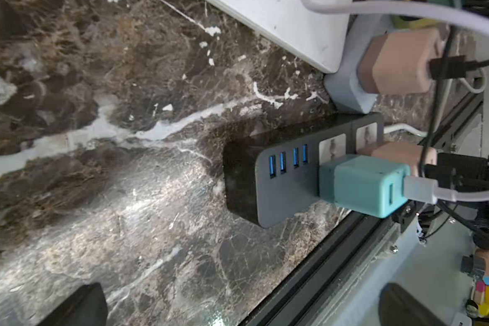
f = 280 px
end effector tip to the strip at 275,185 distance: 8.5 centimeters
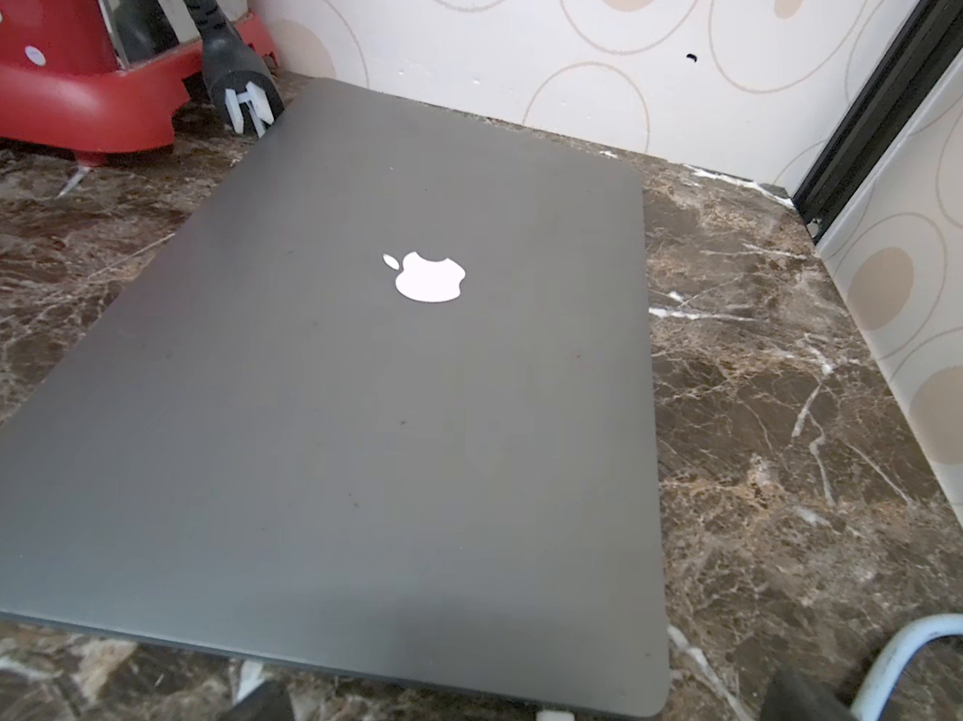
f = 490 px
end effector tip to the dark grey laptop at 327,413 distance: 12.0 centimeters
